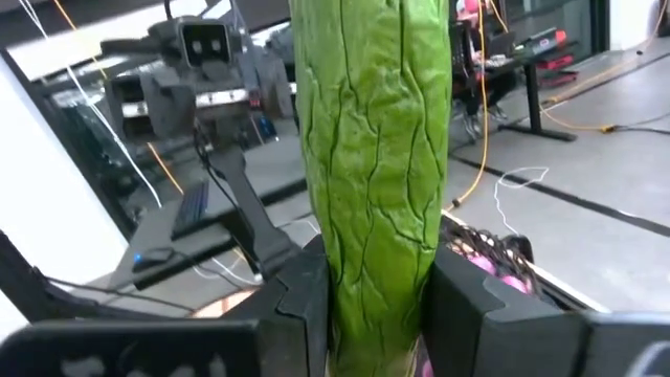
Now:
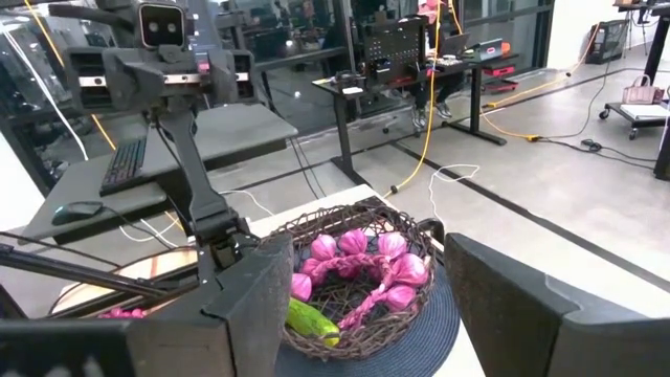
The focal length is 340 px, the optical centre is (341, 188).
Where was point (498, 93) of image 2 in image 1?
[558, 86]
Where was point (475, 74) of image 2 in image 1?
[529, 71]
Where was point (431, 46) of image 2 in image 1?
[477, 49]
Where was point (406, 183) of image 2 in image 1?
[469, 195]
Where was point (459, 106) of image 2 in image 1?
[514, 106]
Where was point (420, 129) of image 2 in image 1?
[475, 136]
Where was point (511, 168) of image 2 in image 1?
[587, 164]
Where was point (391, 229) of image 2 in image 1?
[470, 251]
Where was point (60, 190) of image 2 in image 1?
[137, 238]
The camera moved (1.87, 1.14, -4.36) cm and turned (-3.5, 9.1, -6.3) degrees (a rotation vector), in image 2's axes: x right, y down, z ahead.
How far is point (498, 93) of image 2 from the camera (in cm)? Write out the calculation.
Match in image 1: (558, 86)
Lens distortion: small
Without the rotation = (558, 86) rotated by (3.5, -9.1, 6.3) degrees = (501, 93)
Shift in x = 501 - 498 = 3 px, too small to triangulate
Depth by eye: about 429.1 cm
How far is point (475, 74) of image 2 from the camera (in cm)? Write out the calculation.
Match in image 1: (529, 71)
Lens distortion: small
Without the rotation = (529, 71) rotated by (3.5, -9.1, 6.3) degrees = (479, 74)
Shift in x = 479 - 475 = 4 px, too small to triangulate
Depth by eye: about 311.7 cm
